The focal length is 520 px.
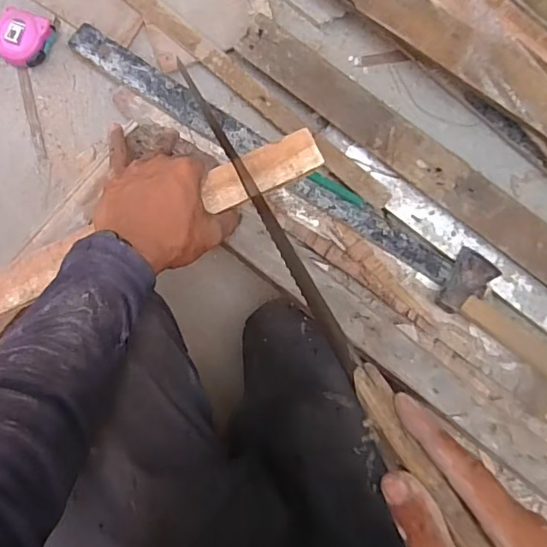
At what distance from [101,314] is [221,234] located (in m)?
0.145

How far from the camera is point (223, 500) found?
1.505ft

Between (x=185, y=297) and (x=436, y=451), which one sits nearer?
(x=436, y=451)

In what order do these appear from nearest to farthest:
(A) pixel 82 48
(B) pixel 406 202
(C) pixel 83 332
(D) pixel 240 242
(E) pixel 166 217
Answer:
(C) pixel 83 332 < (E) pixel 166 217 < (D) pixel 240 242 < (A) pixel 82 48 < (B) pixel 406 202

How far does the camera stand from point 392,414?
0.358 m

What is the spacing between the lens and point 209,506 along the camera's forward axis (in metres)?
0.444

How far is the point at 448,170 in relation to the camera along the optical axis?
0.719 m

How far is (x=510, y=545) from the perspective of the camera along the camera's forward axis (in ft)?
1.053

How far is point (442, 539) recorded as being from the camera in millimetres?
327

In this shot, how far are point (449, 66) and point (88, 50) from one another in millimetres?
485

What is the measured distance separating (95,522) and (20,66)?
0.606 metres

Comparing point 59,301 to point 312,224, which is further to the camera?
point 312,224

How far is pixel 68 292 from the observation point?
337mm

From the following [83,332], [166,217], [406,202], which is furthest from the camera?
[406,202]

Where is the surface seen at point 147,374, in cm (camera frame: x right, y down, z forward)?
(-10.3, 7.8, 41.2)

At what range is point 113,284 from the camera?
34.8 centimetres

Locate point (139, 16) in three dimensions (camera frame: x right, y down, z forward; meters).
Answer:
(-0.197, -0.375, 0.704)

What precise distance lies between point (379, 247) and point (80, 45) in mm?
502

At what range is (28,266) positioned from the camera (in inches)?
16.42

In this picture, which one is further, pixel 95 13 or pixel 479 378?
pixel 479 378

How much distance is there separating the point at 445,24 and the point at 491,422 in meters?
0.475

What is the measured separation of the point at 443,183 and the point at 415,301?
0.538 feet

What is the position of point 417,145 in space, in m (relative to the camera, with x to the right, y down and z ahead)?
(0.179, -0.171, 0.713)
